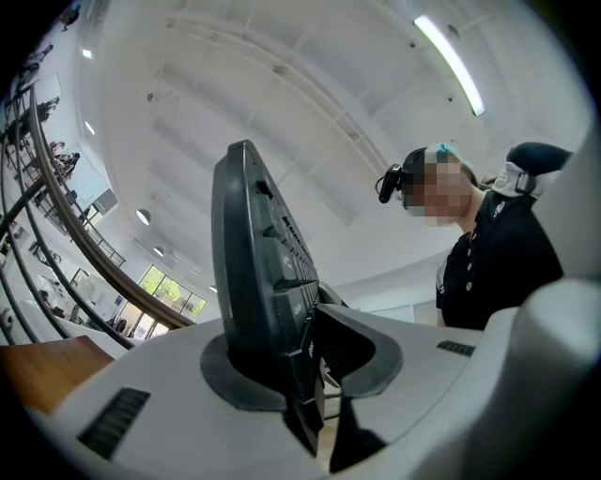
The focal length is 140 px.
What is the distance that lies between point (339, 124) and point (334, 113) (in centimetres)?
16.9

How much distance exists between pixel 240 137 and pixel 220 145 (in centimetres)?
63.4

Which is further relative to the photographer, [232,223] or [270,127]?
[270,127]

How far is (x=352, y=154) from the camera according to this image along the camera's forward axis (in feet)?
6.952

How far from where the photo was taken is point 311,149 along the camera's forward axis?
2290mm

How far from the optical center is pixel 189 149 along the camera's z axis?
9.000 feet

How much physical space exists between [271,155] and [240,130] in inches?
32.37

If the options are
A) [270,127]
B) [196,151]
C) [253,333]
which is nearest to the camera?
[253,333]

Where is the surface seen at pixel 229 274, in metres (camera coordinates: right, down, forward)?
(-0.034, 0.018, 0.064)

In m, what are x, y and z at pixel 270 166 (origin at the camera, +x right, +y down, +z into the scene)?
(-0.593, -1.455, 2.703)

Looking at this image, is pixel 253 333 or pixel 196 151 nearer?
pixel 253 333

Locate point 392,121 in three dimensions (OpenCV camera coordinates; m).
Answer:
(1.325, -1.671, 1.484)

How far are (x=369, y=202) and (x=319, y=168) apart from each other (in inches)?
48.61

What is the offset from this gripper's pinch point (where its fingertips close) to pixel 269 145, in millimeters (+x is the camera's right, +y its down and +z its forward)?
(-578, -1803, 2298)

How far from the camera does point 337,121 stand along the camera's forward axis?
171.5cm

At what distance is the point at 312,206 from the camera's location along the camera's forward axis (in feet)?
10.312

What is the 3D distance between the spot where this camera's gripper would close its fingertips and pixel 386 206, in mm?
2969

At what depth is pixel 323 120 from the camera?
1855 mm

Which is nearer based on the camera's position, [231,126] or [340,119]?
[340,119]

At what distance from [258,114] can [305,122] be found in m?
0.888

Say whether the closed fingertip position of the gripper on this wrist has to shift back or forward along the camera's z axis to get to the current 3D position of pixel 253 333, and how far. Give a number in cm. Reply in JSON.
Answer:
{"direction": "back", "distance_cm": 5.4}

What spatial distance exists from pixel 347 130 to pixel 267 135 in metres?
1.452

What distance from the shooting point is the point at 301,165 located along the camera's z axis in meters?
2.550

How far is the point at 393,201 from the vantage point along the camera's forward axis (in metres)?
2.370

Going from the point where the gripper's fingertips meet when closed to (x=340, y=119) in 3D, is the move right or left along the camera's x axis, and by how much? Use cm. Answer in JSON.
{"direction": "right", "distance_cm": 58.4}

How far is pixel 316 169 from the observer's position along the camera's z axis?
2.499m

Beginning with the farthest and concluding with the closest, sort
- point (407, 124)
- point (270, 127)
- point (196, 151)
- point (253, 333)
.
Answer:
point (196, 151) > point (270, 127) > point (407, 124) > point (253, 333)
